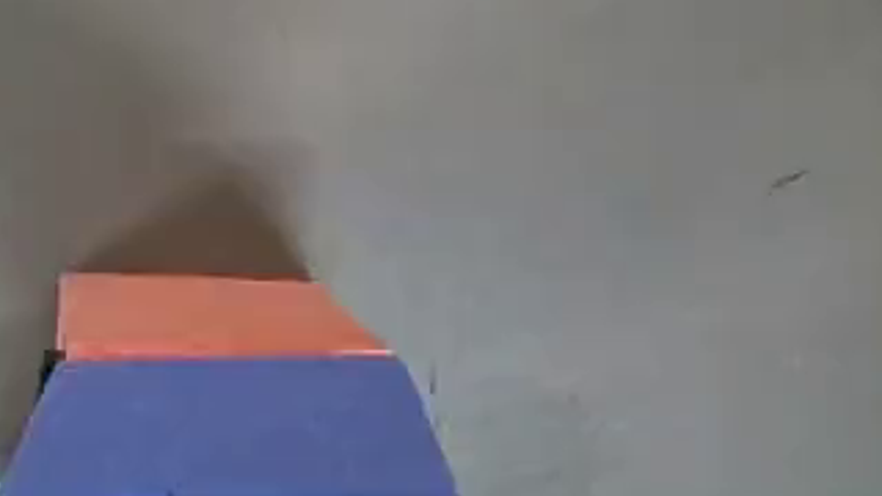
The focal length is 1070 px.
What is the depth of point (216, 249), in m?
0.249
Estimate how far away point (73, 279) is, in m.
0.241
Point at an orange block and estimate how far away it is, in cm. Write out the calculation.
Pixel: (117, 315)
Edge pixels: (59, 316), (351, 316)
Size in pixels = 351 − 59 = 292 px
Actual size ≈ 6.4 cm
Distance from the camera = focal length × actual size ÷ size in pixels = 1070 × 6.4 ÷ 292 = 23.5 cm
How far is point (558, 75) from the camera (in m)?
0.253
